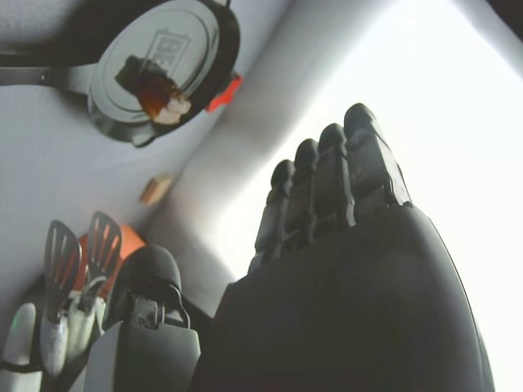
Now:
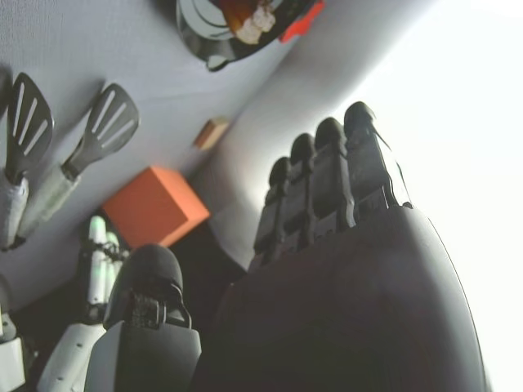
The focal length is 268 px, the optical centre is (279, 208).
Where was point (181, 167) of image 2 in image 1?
[131, 221]
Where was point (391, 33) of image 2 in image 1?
[305, 97]
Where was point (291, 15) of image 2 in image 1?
[211, 92]
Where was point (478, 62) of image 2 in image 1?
[380, 116]
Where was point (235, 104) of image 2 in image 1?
[177, 161]
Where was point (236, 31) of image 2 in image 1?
[154, 118]
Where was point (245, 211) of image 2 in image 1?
[201, 255]
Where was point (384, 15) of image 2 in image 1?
[297, 83]
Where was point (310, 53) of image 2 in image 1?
[240, 114]
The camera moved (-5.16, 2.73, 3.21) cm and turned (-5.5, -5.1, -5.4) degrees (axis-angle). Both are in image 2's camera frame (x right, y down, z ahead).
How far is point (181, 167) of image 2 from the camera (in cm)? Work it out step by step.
Same point in image 1: (131, 221)
Lens distortion: small
Without the rotation = (131, 221) rotated by (5.5, 5.1, 5.4) degrees = (161, 183)
Disparity in x = 161 - 181 = -20 px
Pixels from centre = 161 - 279 = -118 px
Depth = (focal length * move right - pixels from centre * move ahead) / disparity = (268 * (-5.16) - (-118) * 3.21) / (-20) = (-1382.88 - (-378.78)) / (-20) = -1004.1 / (-20) = 50.2 cm
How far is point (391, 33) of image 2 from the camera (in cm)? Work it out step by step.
Same point in image 1: (305, 97)
Lens distortion: small
Without the rotation = (305, 97) rotated by (5.5, 5.1, 5.4) degrees = (343, 68)
Disparity in x = 343 - 391 = -48 px
Pixels from centre = 343 - 279 = 64 px
Depth = (focal length * move right - pixels from centre * move ahead) / disparity = (268 * (-5.16) - 64 * 3.21) / (-48) = (-1382.88 - 205.44) / (-48) = -1588.32 / (-48) = 33.1 cm
